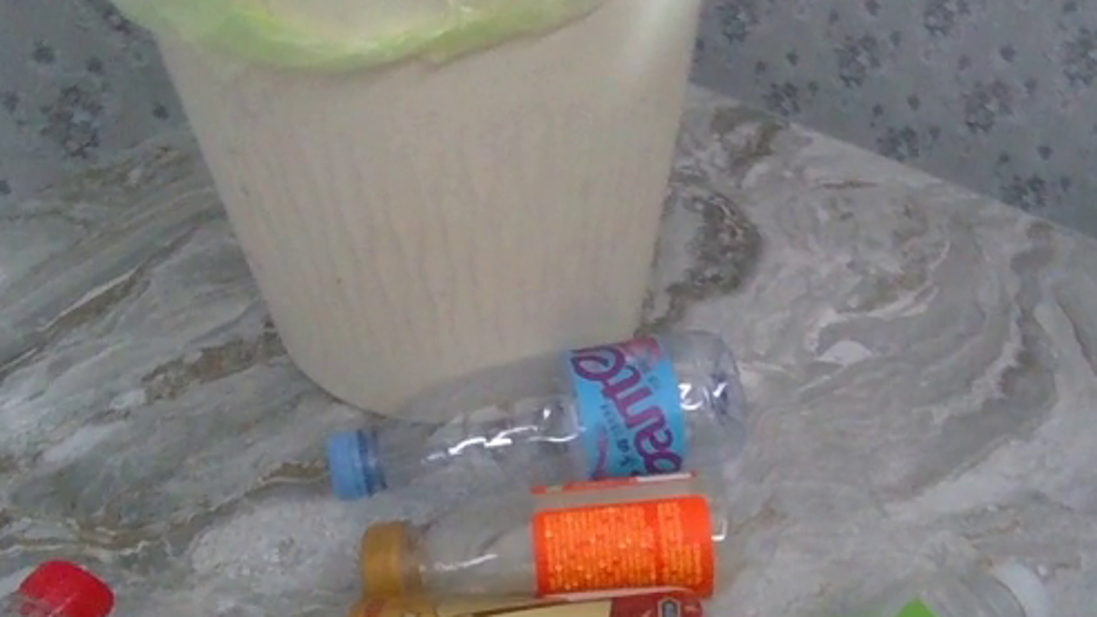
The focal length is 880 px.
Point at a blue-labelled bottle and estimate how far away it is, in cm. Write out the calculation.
Pixel: (649, 406)
Edge pixels: (328, 448), (742, 393)
Apparent size = sqrt((742 - 328)^2 + (448 - 393)^2) = 418 px
Physical size: about 19.5 cm
Depth = focal length * physical size / apparent size = 880 * 19.5 / 418 = 41.1 cm
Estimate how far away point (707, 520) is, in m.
0.37
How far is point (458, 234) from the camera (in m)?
0.37
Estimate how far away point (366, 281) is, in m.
0.39
